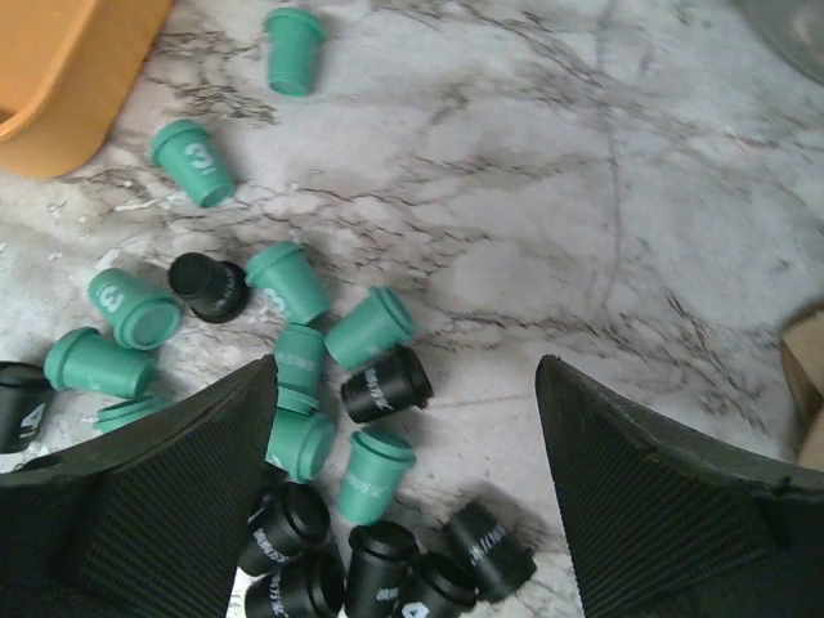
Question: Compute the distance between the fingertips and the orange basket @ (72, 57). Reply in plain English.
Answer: Distance is 0.250m.

